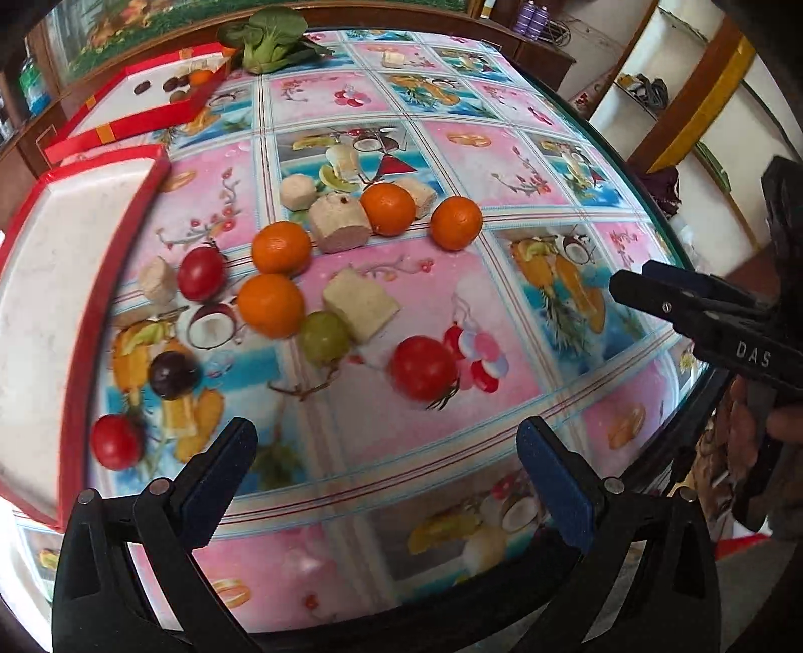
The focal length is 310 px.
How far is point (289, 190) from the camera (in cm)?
18.6
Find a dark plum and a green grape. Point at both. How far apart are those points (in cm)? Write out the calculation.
Dark plum: pixel (173, 374), depth ≈ 12.9 cm
Green grape: pixel (325, 338), depth ≈ 14.8 cm
Difference across the image ≈ 8.1 cm
Depth difference = 14.8 − 12.9 = 1.9 cm
Distance = √(difference across the image² + depth difference²) = √(8.1² + 1.9²) = 8.3 cm
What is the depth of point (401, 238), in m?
0.204
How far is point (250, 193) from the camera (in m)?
0.203
